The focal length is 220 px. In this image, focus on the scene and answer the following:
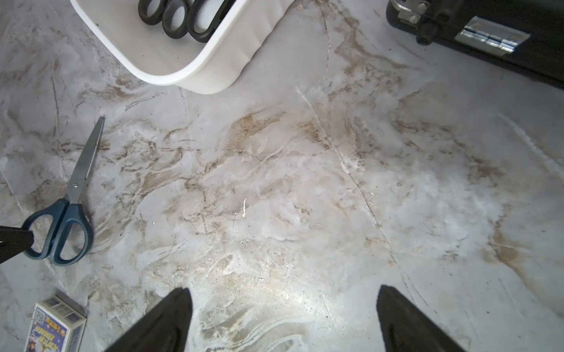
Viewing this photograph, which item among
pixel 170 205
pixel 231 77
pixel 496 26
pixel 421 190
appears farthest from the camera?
pixel 170 205

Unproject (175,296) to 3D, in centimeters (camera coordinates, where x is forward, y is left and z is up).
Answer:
(8.6, 4.2, -4.4)

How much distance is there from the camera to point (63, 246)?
0.883ft

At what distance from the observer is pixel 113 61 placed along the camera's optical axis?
0.257 meters

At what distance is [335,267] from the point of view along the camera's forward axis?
19.5 cm

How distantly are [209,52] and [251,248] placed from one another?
161 millimetres

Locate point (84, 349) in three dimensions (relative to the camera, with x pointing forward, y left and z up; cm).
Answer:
(27.6, 24.7, -20.3)

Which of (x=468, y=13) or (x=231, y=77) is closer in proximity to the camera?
(x=468, y=13)

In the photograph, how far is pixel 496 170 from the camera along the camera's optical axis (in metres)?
0.163

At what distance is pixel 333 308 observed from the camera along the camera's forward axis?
19.6cm

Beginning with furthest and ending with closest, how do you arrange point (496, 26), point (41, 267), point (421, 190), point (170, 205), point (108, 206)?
point (41, 267) → point (108, 206) → point (170, 205) → point (421, 190) → point (496, 26)

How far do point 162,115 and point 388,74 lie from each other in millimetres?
228

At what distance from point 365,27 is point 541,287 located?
0.757 ft

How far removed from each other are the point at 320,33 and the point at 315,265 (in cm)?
19.6

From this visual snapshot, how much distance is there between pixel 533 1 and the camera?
0.111m

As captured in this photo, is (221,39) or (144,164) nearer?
(221,39)

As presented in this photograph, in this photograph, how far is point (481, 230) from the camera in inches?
6.53

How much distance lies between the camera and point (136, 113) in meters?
0.248

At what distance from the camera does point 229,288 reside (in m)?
0.222

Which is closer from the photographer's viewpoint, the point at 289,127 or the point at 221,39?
the point at 221,39

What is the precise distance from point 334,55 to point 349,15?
33 millimetres

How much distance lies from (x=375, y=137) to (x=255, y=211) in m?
0.127

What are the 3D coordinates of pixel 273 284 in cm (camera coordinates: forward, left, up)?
(21.0, 0.8, -9.8)
